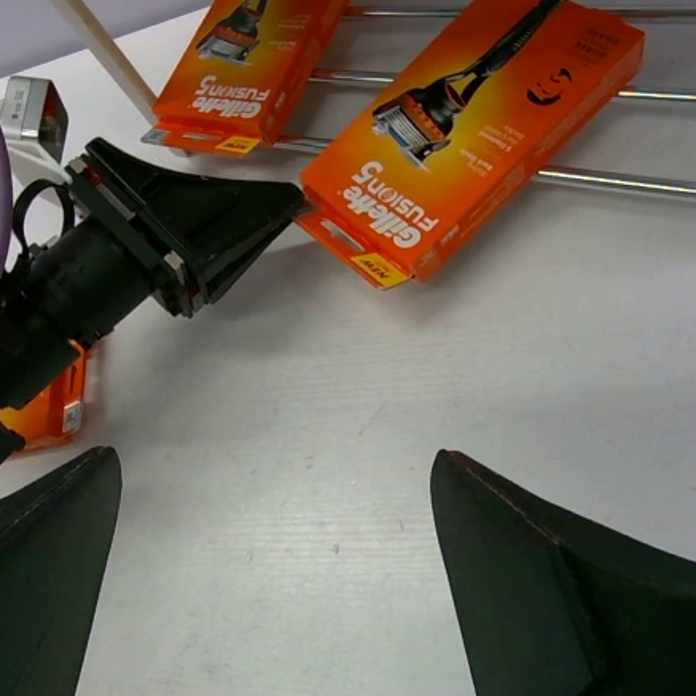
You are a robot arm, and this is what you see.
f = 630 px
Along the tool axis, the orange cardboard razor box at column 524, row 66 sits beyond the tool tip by 275 millimetres.
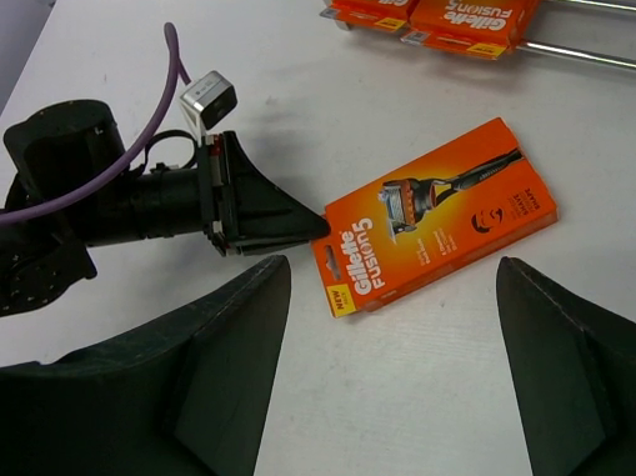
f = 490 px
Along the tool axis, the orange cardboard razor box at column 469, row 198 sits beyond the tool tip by 174 millimetres.
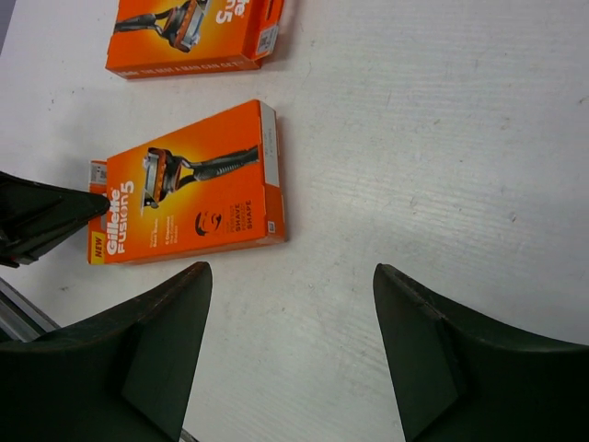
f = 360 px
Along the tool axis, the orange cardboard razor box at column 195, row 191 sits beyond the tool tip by 112 millimetres.
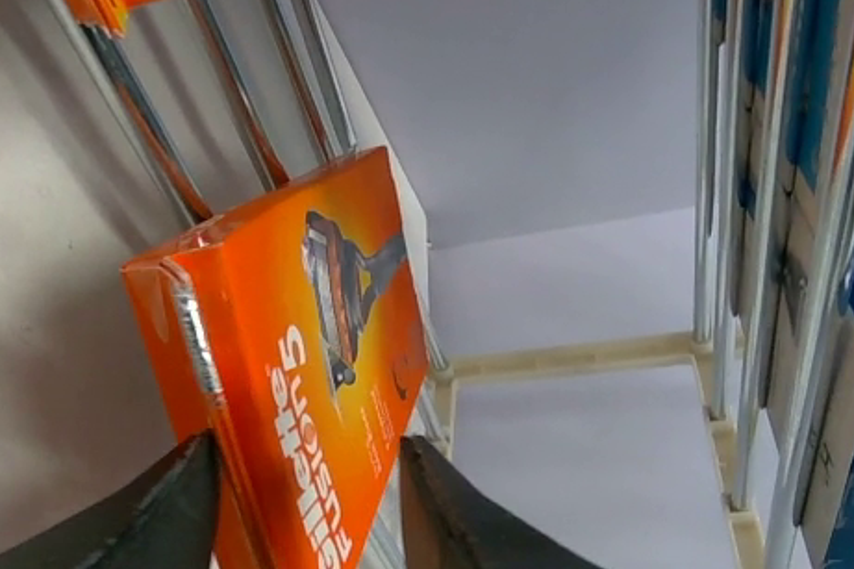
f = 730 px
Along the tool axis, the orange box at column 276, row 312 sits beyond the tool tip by 36 millimetres.
